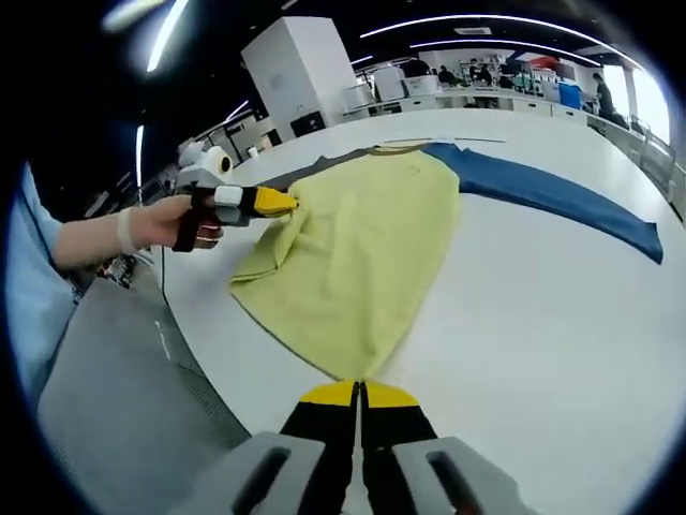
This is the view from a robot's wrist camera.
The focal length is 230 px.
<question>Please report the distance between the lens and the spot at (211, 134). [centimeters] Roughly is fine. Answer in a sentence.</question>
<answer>In this image, the depth of the spot at (211, 134) is roughly 400 centimeters.</answer>
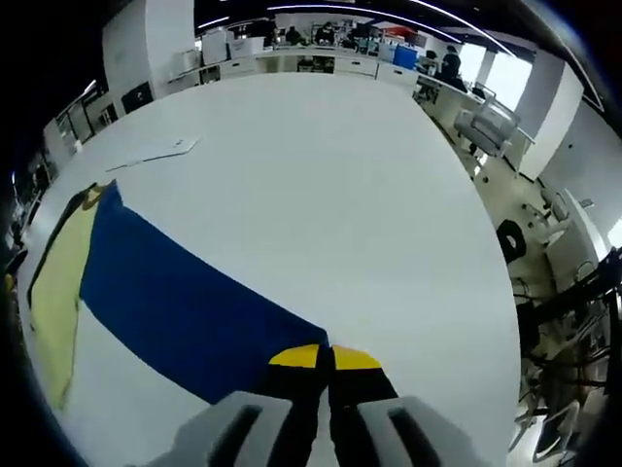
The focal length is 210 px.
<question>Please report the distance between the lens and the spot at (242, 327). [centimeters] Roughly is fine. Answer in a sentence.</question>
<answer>In this image, the depth of the spot at (242, 327) is roughly 11 centimeters.</answer>
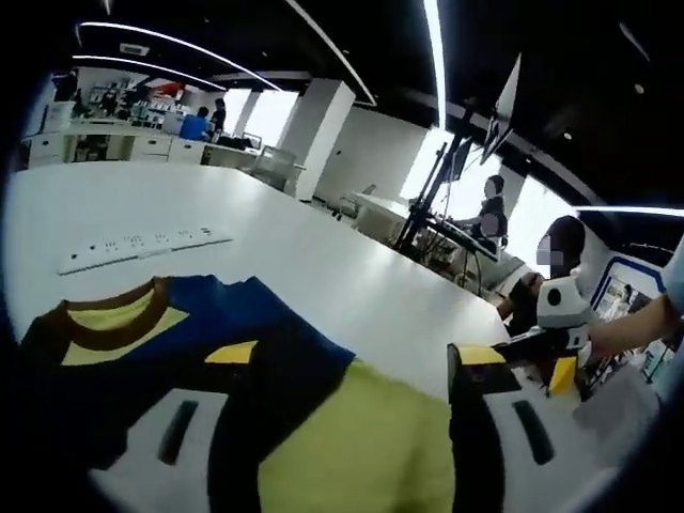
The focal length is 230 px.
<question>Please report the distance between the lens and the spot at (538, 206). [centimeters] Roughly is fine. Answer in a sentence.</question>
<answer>In this image, the depth of the spot at (538, 206) is roughly 354 centimeters.</answer>
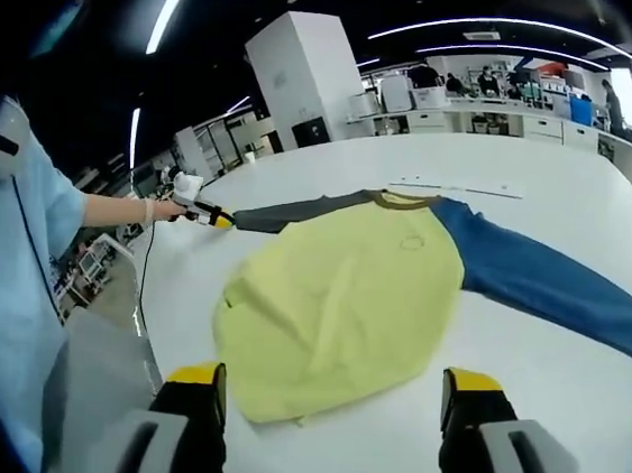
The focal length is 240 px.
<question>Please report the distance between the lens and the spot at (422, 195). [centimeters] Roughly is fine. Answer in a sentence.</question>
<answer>In this image, the depth of the spot at (422, 195) is roughly 41 centimeters.</answer>
